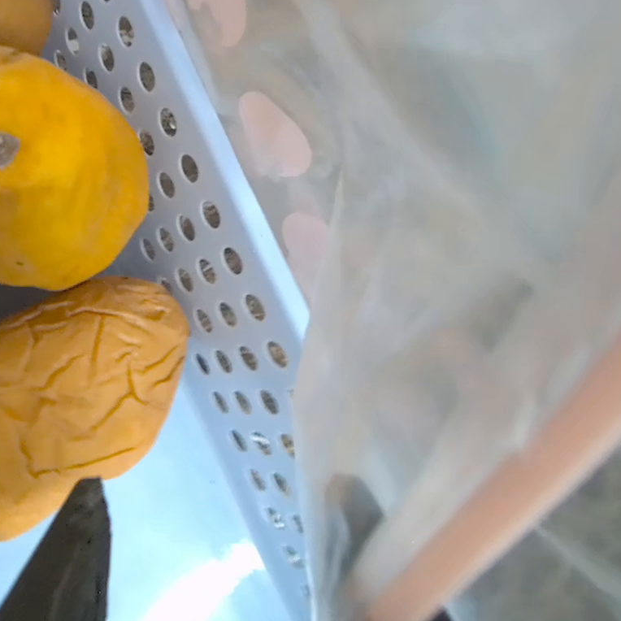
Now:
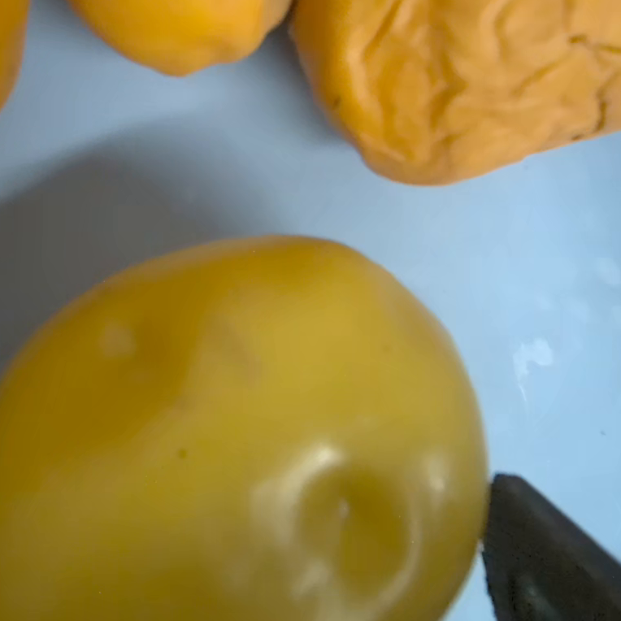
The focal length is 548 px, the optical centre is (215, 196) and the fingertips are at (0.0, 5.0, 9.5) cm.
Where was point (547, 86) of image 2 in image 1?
[34, 496]
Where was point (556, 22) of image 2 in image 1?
[23, 469]
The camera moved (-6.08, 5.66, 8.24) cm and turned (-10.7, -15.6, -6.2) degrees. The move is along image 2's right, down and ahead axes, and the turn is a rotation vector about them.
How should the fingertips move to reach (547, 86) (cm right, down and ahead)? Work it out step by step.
Same point in image 1: (34, 496)
Lens distortion: small
Corrected for the turn = (34, 496) rotated by (10.7, 15.6, 6.2) degrees = (175, 351)
Disparity in x = 175 − 547 = -372 px
Pixels from centre = 175 − 215 = -40 px
Depth = (focal length × move right − pixels from centre × move ahead) ÷ disparity = (548 × (-6.08) − (-40) × 8.24) ÷ (-372) = (-3331.84 − (-329.6)) ÷ (-372) = -3002.24 ÷ (-372) = 8.1 cm
Right of the camera = (x − centre x) × depth ÷ focal length = (547 − 215) × 8.1 ÷ 548 = 4.9 cm
Down from the camera = (y − centre y) × depth ÷ focal length = (86 − 196) × 8.1 ÷ 548 = -1.6 cm
Offset = (right, down, depth) − fingertips = (4.9, -1.6, 8.1) − (0.0, 5.0, 9.5) = (4.9, -6.6, -1.4) cm
Between the fingers? no
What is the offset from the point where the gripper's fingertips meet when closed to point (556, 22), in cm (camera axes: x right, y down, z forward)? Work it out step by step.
Same point in image 1: (23, 469)
Lens distortion: small
Corrected for the turn = (23, 469) rotated by (10.7, 15.6, 6.2) degrees = (167, 328)
Disparity in x = 167 − 556 = -389 px
Pixels from centre = 167 − 215 = -48 px
Depth = (focal length × move right − pixels from centre × move ahead) ÷ disparity = (548 × (-6.08) − (-48) × 8.24) ÷ (-389) = (-3331.84 − (-395.52)) ÷ (-389) = -2936.32 ÷ (-389) = 7.5 cm
Right of the camera ≈ 4.7 cm
Down from the camera ≈ -2.2 cm
Offset = (right, down, depth) − fingertips = (4.7, -2.2, 7.5) − (0.0, 5.0, 9.5) = (4.7, -7.2, -2.0) cm
Between the fingers? no
